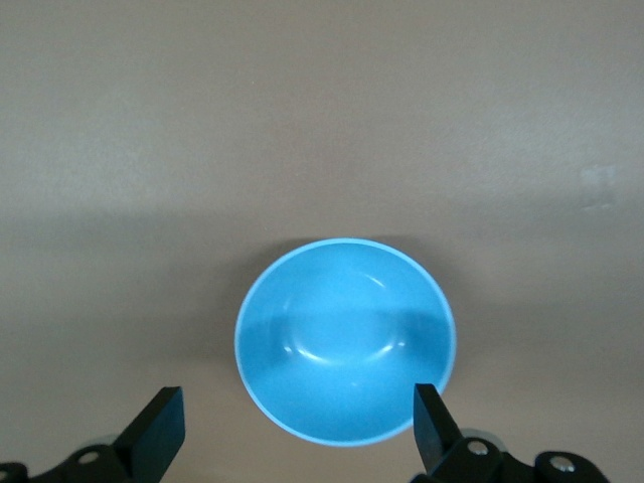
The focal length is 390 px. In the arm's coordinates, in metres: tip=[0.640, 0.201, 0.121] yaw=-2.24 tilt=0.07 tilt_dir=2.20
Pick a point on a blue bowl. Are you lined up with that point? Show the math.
Blue bowl: at (345, 324)
Going straight down, the gripper lands at: (313, 307)
Gap right in the image ≈ 0.023 m
Gap up in the image ≈ -0.014 m
Image right, in the arm's axes = (cos(yaw), sin(yaw)) = (cos(-2.24), sin(-2.24)) = (-0.620, -0.784)
Image up, in the arm's axes = (-sin(yaw), cos(yaw)) = (0.784, -0.620)
Move = gap right * image right + gap up * image up = 0.023 * (-0.620, -0.784) + (-0.014) * (0.784, -0.620) = (-0.025, -0.009) m
Target = tip + move = (0.640, 0.201) + (-0.025, -0.009) = (0.615, 0.192) m
Distance to move = sqrt((-0.025)^2 + (-0.009)^2) = 0.027 m
Lined up (within 0.02 m)? 0.027 >= 0.02, so no
